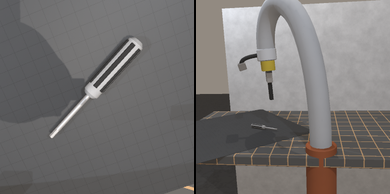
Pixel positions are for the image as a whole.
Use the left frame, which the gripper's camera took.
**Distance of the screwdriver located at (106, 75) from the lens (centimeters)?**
Approximately 21.6 centimeters.

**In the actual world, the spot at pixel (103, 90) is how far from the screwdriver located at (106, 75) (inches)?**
Approximately 0.5 inches.

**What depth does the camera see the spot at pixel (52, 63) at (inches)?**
Approximately 8.8 inches.

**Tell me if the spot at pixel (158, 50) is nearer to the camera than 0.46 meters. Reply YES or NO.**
YES.

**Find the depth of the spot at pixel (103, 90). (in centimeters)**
Approximately 22.1 centimeters.

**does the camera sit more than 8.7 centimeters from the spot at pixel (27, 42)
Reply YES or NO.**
YES.

